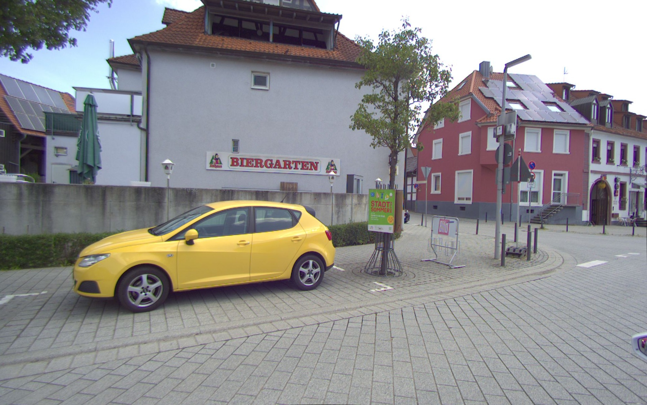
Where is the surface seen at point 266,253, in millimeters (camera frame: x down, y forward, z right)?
(725, 5179, -932)

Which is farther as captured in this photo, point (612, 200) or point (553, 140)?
point (612, 200)

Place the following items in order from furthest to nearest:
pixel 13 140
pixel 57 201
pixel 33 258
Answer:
pixel 13 140, pixel 57 201, pixel 33 258

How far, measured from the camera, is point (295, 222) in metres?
5.60

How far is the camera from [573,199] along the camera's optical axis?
27.3 meters

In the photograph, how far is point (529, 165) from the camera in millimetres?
22546

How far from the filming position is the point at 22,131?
83.1ft

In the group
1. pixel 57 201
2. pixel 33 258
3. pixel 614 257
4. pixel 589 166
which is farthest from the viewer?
pixel 589 166

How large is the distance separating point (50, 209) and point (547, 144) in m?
31.4

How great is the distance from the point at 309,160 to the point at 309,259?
400 inches

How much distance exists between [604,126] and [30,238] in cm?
3815

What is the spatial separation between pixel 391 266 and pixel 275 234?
3.24 meters

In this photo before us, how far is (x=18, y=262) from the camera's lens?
6573 millimetres

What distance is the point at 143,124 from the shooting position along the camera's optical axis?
14.0 metres

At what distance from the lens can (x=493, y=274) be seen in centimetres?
702

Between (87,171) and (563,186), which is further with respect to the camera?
(563,186)

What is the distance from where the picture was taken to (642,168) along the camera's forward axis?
97.4 ft

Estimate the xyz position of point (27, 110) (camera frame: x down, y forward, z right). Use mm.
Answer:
(-7318, 26755, -24105)

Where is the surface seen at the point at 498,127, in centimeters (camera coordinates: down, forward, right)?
(-204, 907, 472)

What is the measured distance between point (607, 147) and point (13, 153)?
49083 millimetres

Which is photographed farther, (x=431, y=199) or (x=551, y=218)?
(x=431, y=199)

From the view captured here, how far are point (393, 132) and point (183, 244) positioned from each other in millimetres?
4491

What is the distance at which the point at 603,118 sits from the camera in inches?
1159
